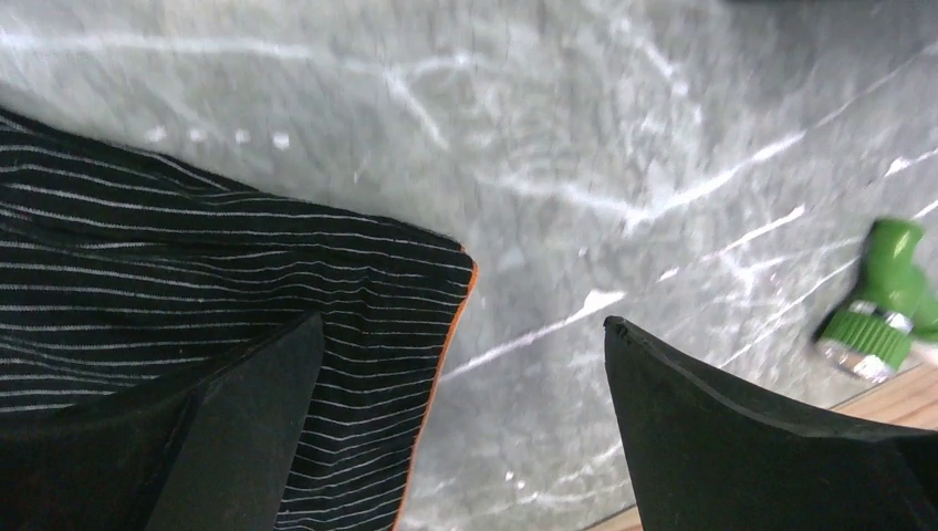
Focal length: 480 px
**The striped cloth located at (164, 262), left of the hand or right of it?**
left

